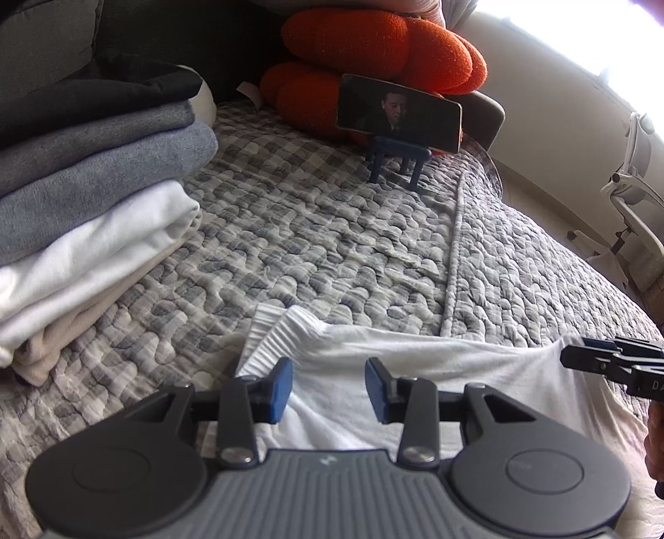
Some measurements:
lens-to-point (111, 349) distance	162 mm
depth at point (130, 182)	152 mm
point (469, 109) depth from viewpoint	547 mm
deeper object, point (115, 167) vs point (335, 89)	Point (335, 89)
